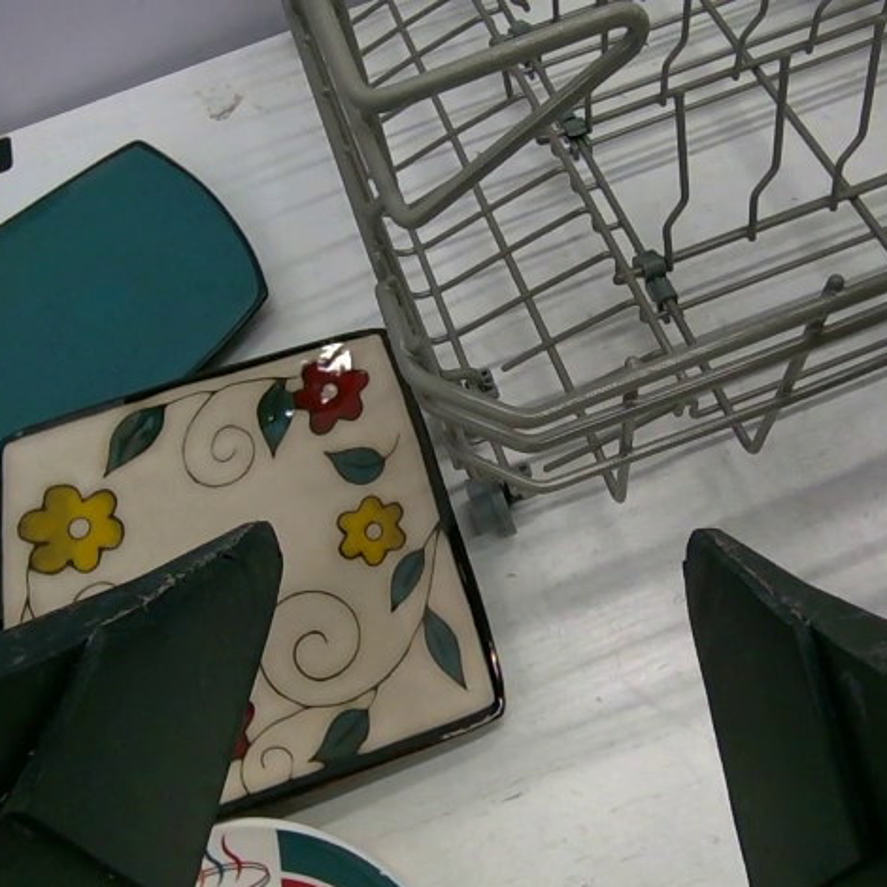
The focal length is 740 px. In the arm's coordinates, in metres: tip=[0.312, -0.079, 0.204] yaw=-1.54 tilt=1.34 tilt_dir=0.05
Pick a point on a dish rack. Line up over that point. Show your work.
Dish rack: at (655, 225)
Where the gripper would land: (543, 690)
Error right in the image ≈ 0.068 m
Error up in the image ≈ 0.244 m
Image right, in the arm's axes = (cos(yaw), sin(yaw)) = (cos(-1.54), sin(-1.54)) = (0.031, -1.000)
Image up, in the arm's axes = (-sin(yaw), cos(yaw)) = (1.000, 0.031)
Move = error right × image right + error up × image up = 0.068 × (0.031, -1.000) + 0.244 × (1.000, 0.031) = (0.246, -0.060) m
Target = tip + move = (0.312, -0.079) + (0.246, -0.060) = (0.558, -0.139) m
Distance to move = √(0.246² + (-0.060)²) = 0.253 m
Lined up before the move (within 0.02 m)? 0.253 ≥ 0.02, so no
